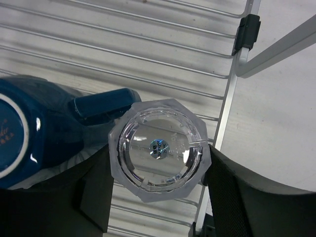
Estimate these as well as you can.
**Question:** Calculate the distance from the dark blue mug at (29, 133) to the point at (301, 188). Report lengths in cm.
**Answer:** 31.0 centimeters

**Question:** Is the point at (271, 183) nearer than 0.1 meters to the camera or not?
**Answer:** yes

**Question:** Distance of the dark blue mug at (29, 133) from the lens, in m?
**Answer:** 0.099 meters

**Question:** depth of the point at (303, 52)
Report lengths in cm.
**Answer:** 26.3 centimeters

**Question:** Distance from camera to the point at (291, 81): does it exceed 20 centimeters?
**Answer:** yes

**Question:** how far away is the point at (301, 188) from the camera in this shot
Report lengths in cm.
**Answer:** 25.6 centimeters

